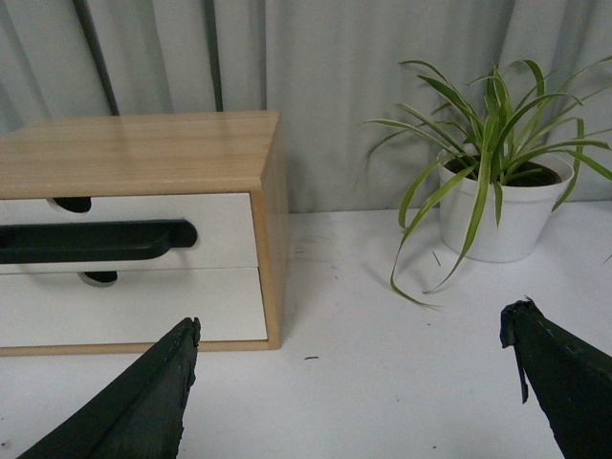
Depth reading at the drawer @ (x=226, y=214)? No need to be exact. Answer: 340 millimetres
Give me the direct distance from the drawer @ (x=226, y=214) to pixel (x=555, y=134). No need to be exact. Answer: 538 millimetres
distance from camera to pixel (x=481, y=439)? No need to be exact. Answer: 338 millimetres
